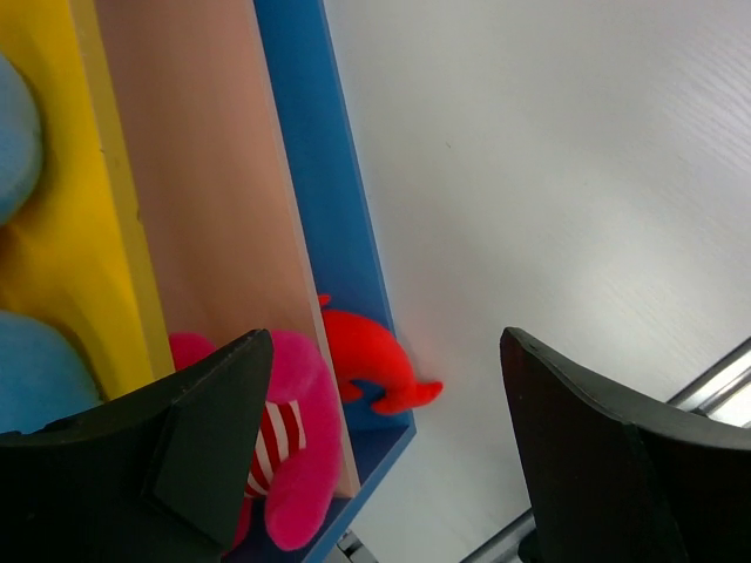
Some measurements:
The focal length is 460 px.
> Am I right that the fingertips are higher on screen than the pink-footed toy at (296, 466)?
yes
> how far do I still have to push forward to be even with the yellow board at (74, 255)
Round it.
approx. 5 centimeters
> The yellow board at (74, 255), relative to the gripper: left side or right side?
left
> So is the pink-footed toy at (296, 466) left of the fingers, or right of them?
left
